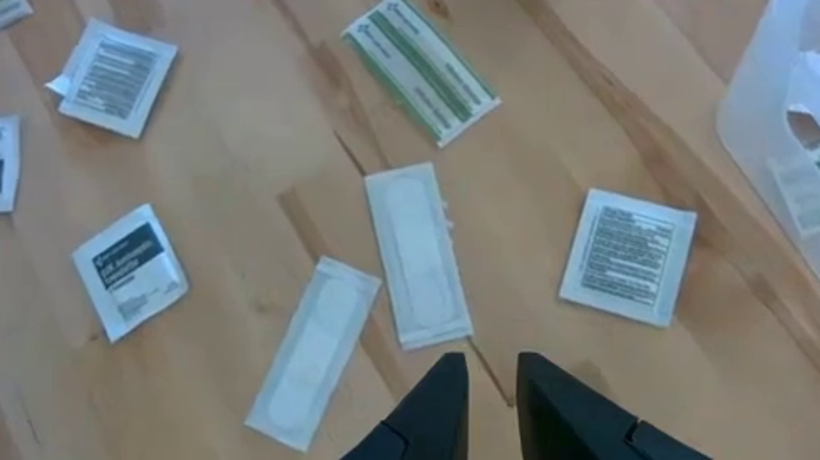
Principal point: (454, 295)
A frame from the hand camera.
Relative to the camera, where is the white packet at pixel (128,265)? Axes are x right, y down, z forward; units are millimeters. -168, -12, 281
